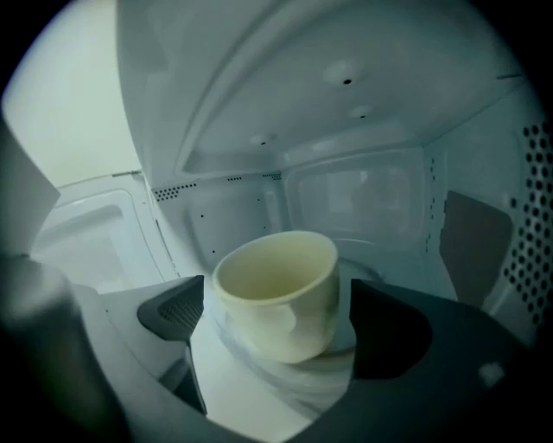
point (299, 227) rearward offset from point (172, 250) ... 7 inches.
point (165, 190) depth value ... 6 inches.
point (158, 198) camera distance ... 5 inches.
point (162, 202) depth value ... 6 inches.
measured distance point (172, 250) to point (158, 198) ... 3 inches.
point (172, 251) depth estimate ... 6 inches.
